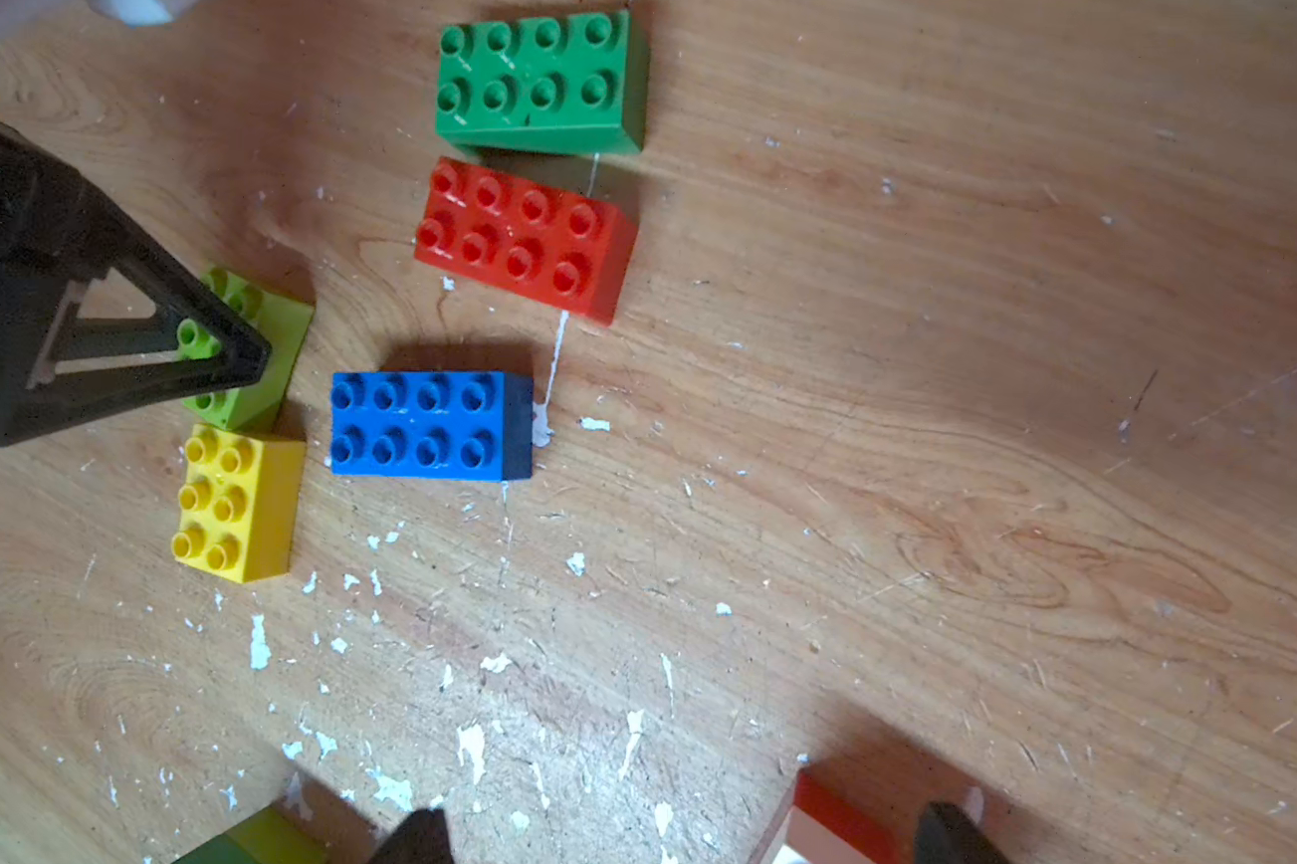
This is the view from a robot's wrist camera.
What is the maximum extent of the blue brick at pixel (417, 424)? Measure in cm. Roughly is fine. Estimated 7 cm.
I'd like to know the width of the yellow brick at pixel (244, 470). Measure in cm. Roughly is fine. Around 4 cm, I'd say.
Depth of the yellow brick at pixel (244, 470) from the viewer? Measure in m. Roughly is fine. I'd say 0.24 m.
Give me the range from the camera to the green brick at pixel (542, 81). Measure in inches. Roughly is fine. 8 in, roughly.
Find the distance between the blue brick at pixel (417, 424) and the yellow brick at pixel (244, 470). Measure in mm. approx 75 mm
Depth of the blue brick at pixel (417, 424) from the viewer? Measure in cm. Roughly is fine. About 22 cm.
